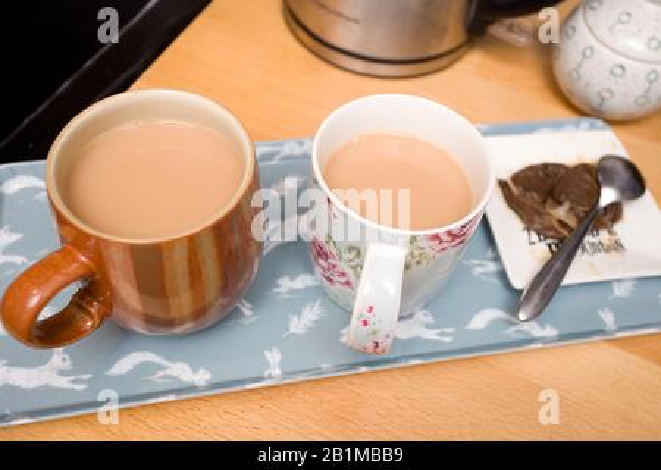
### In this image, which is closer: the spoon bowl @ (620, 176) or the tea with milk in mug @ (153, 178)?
the tea with milk in mug

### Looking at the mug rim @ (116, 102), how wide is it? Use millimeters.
92 mm

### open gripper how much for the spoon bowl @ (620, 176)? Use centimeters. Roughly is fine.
3 cm

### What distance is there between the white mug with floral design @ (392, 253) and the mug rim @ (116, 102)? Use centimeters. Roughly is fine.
14 cm

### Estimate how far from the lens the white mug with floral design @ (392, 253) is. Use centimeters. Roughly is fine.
43 cm

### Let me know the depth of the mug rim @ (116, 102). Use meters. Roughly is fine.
0.45 m

